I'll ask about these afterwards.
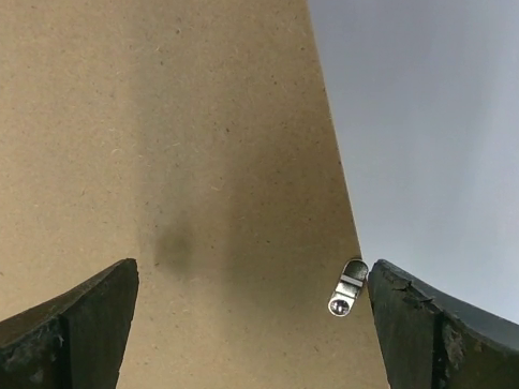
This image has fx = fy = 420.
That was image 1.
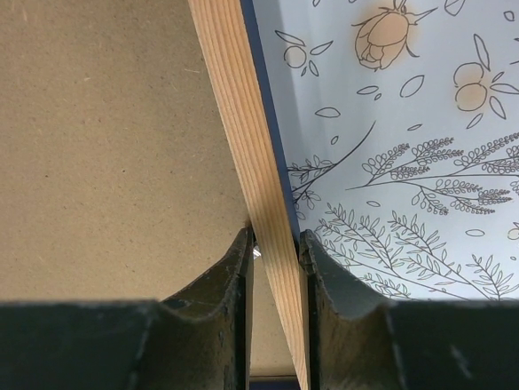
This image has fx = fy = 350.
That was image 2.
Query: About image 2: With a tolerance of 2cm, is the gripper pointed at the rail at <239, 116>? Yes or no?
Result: no
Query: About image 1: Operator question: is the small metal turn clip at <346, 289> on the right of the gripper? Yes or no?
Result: yes
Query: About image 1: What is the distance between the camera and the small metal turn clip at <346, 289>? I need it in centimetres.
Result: 14.2
